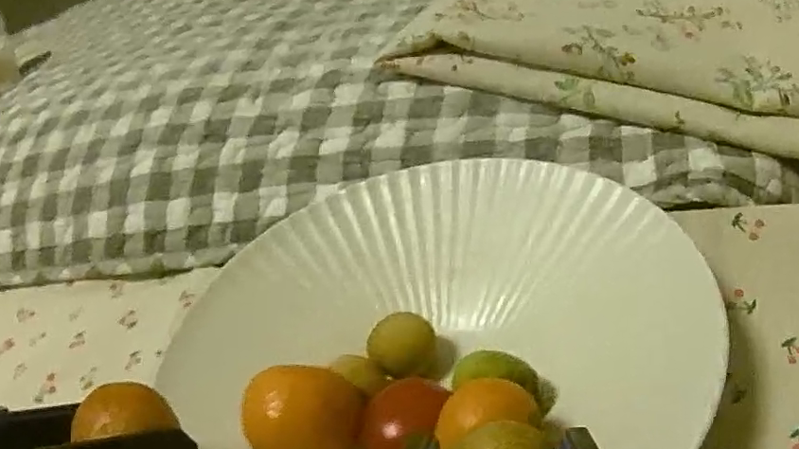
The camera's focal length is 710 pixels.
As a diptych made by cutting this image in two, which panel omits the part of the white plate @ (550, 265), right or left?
left

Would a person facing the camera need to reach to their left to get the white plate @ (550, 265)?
yes

